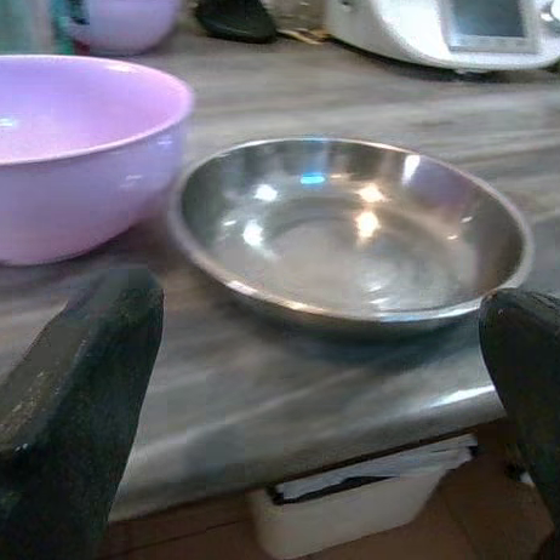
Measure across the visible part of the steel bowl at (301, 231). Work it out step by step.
Actual span ~ 14.8 cm
Endpoints: (166, 217), (532, 257)
Span in the image = sqrt((532 - 166)**2 + (257 - 217)**2) = 368 px
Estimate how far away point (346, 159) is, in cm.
27.0
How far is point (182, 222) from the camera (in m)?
0.193
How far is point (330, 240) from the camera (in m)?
0.240
